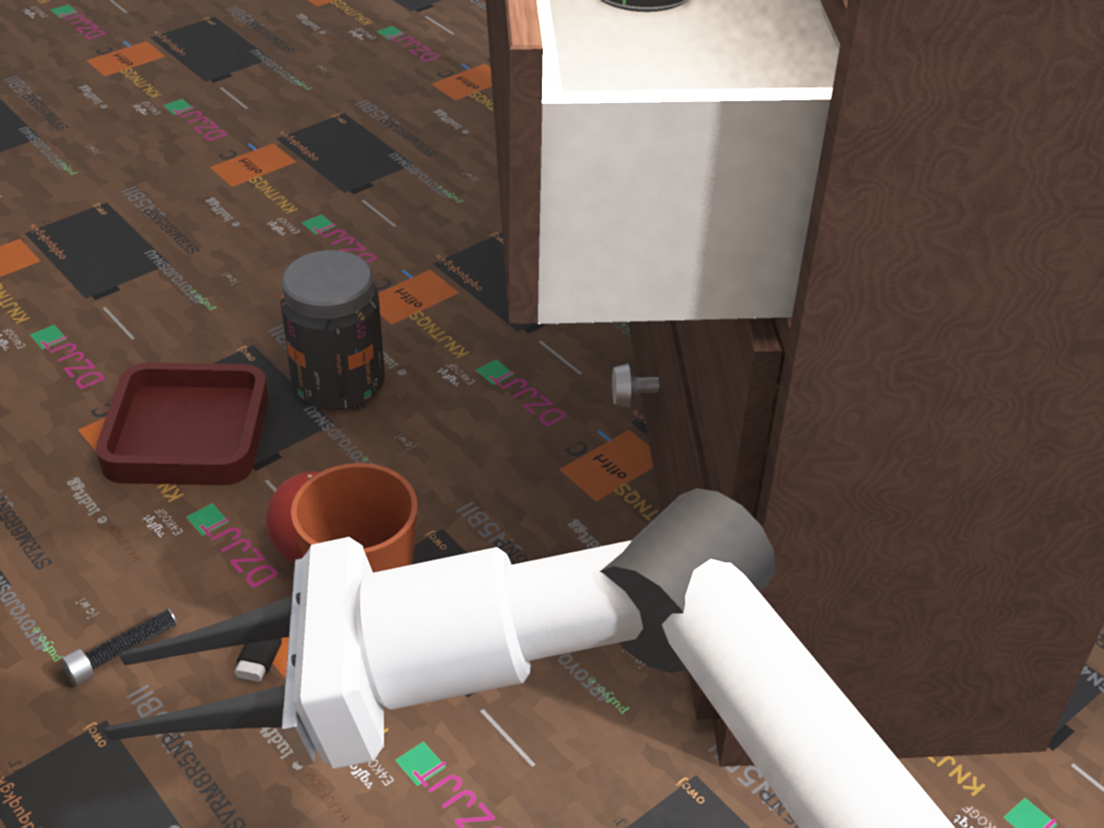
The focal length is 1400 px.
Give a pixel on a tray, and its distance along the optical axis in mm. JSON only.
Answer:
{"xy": [183, 424], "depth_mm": 968}

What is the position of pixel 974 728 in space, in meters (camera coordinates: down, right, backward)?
(0.173, 0.232, -0.770)

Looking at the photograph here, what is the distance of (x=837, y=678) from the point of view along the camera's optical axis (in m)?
0.73

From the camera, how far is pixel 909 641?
0.71 meters

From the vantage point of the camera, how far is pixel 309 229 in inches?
45.14

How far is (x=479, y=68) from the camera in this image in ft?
4.42

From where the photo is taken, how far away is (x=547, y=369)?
3.361ft

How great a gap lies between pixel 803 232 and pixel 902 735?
33.8 centimetres

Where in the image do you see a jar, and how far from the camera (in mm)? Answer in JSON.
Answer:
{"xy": [332, 329], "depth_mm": 931}

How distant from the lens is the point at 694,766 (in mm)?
779

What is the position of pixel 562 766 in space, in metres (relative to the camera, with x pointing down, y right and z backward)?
(0.196, 0.006, -0.777)

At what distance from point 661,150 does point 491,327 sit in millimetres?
536

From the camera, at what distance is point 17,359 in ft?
3.34

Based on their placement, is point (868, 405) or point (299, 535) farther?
point (299, 535)

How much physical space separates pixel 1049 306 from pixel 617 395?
35.5 centimetres

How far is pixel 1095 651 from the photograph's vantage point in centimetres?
84.4

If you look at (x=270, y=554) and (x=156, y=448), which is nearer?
(x=270, y=554)

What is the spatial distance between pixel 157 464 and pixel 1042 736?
0.57 metres

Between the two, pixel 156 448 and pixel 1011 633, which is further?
pixel 156 448
